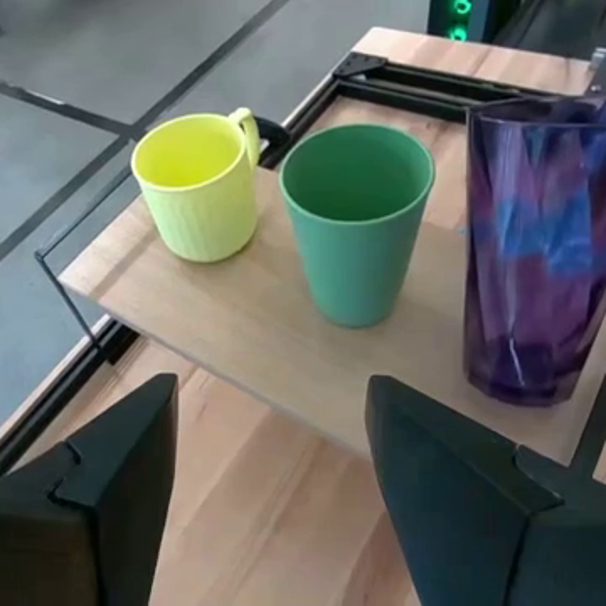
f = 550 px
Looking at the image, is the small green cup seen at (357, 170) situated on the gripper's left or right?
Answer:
Right.
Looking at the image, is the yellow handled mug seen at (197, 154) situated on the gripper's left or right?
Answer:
Left.
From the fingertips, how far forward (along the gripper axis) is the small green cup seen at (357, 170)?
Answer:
Approx. 0.262 metres.
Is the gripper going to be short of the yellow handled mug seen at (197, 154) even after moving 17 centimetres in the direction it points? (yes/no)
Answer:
Yes.
